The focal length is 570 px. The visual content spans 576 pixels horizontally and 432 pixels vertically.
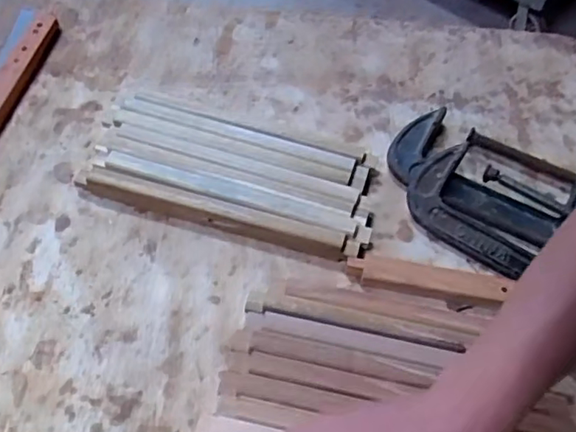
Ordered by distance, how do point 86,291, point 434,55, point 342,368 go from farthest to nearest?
point 434,55
point 86,291
point 342,368

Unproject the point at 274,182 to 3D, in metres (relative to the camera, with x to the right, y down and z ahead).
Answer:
(-0.014, -0.036, 0.625)

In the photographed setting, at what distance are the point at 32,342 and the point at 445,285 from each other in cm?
40.1

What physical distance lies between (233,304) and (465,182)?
295 millimetres

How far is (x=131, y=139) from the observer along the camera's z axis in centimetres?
65.1

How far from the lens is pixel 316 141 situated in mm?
668

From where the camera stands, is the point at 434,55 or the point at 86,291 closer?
the point at 86,291

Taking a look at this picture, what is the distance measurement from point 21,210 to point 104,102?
7.02 inches

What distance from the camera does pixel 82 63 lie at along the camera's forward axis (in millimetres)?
761

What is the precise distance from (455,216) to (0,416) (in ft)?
1.57

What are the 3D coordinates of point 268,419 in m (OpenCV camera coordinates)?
(-0.017, 0.171, 0.482)

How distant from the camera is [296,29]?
2.674 feet

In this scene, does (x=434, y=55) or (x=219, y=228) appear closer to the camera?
(x=219, y=228)

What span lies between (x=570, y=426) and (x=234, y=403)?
291mm

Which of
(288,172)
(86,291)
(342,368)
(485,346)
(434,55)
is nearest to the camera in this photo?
(485,346)

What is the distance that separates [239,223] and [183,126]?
0.15 metres

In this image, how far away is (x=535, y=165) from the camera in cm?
67.6

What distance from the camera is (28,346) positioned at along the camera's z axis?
54.0 cm

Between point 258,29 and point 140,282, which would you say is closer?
point 140,282

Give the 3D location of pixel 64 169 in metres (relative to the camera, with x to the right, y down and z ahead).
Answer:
(-0.256, -0.054, 0.661)

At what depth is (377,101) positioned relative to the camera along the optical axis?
74.2cm

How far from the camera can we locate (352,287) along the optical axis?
586mm

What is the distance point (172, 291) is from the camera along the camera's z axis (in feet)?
1.89
